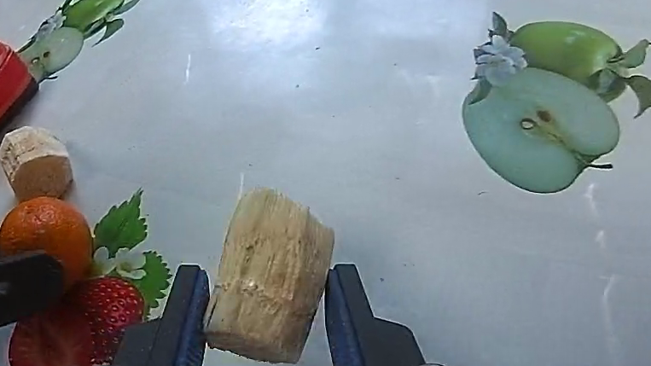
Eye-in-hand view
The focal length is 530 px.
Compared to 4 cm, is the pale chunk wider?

no

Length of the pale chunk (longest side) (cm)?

3.6

